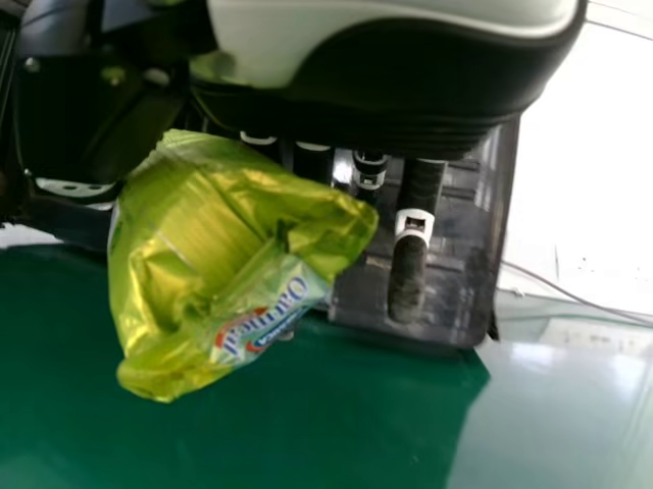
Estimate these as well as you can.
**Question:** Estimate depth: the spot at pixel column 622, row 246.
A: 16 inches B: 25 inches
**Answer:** B: 25 inches

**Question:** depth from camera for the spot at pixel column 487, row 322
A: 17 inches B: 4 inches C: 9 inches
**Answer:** C: 9 inches

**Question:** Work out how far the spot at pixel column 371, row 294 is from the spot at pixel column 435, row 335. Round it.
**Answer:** 2 inches

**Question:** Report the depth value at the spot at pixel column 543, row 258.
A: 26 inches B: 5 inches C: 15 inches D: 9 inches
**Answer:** A: 26 inches

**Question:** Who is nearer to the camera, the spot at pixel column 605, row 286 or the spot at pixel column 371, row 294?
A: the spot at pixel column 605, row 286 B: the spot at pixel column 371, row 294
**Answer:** B: the spot at pixel column 371, row 294

